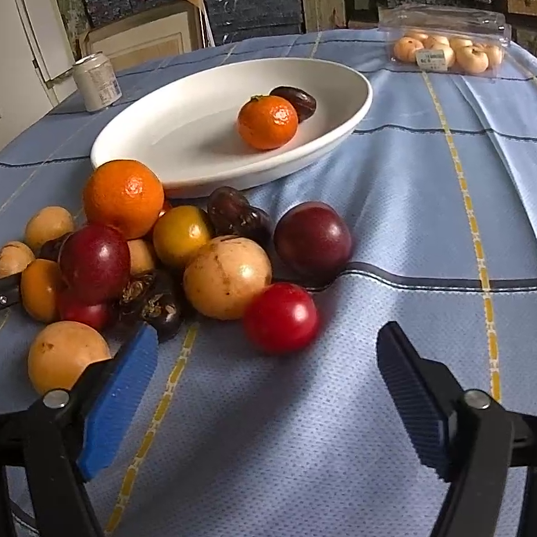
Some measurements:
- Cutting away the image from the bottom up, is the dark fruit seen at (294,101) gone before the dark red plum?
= no
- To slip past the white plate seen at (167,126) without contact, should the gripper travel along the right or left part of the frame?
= right
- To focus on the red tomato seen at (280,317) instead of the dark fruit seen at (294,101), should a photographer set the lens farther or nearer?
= nearer
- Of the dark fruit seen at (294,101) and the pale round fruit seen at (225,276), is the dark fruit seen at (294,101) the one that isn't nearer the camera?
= yes
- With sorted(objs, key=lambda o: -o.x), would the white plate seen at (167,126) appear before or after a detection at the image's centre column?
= after
